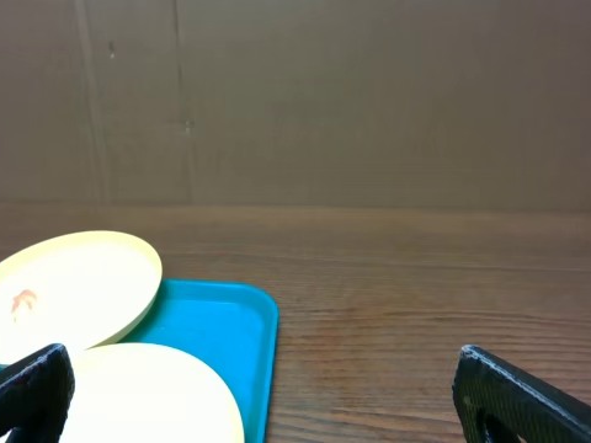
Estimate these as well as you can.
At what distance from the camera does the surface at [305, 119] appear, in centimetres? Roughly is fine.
roughly 58 centimetres
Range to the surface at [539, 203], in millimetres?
roughly 628 millimetres
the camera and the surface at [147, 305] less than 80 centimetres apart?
yes
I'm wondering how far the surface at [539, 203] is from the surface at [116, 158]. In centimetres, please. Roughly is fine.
roughly 65 centimetres
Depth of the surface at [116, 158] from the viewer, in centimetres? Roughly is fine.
roughly 61 centimetres
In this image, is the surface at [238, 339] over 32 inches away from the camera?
no
